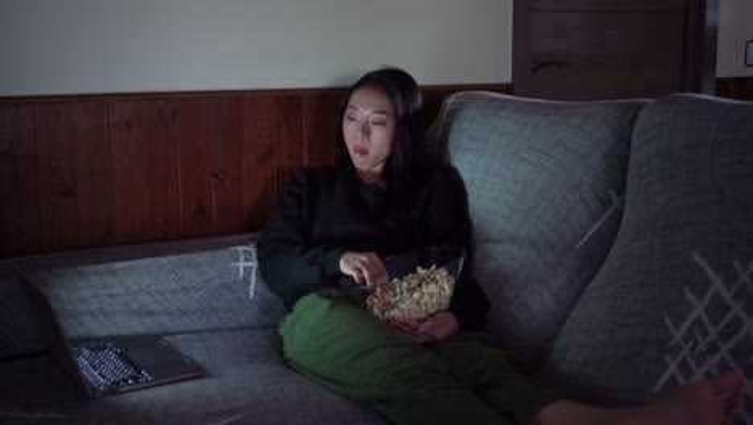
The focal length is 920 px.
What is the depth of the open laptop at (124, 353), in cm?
181.4
